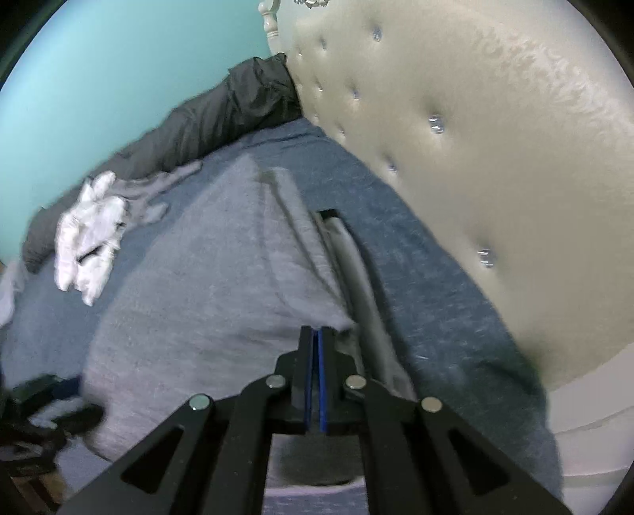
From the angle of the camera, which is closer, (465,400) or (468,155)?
(465,400)

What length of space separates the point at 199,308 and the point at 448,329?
19.2cm

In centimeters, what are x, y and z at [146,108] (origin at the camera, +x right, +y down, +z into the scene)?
(-76.7, -74.0, 70.8)

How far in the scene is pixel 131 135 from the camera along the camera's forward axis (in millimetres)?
760

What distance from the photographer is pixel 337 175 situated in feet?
1.282

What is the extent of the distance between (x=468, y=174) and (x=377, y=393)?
19.7 centimetres

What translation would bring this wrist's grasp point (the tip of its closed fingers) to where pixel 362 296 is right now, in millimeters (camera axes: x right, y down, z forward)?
(36, -17, 62)

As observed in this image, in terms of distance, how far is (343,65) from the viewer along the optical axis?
28.4 centimetres

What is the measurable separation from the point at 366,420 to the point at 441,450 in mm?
22

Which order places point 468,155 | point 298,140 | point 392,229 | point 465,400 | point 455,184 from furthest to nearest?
point 298,140 > point 392,229 > point 455,184 > point 468,155 > point 465,400

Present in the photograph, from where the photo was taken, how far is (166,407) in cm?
10.0

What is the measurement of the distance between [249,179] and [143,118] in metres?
1.095

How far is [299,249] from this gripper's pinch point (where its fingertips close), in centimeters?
5.6

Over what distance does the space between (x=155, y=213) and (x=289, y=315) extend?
657mm

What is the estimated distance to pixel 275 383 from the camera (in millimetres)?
68

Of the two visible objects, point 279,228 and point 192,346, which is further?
point 279,228

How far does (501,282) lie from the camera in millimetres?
171

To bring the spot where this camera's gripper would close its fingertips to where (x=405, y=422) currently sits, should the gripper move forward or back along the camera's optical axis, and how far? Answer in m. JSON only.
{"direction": "back", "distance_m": 0.073}

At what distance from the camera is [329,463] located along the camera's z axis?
7.7 centimetres

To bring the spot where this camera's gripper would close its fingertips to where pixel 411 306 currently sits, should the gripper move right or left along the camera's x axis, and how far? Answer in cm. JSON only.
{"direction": "right", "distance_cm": 8.4}

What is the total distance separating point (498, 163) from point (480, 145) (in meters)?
0.022

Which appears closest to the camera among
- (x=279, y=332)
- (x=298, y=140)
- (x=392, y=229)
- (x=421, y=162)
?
(x=279, y=332)

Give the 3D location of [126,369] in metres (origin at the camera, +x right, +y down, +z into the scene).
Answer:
(-0.129, 0.066, 0.118)

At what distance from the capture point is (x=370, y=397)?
0.208ft

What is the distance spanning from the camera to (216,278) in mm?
155

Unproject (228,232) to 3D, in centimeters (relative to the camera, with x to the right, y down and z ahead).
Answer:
(-6.7, -3.1, 17.8)

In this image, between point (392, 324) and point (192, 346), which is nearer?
point (192, 346)
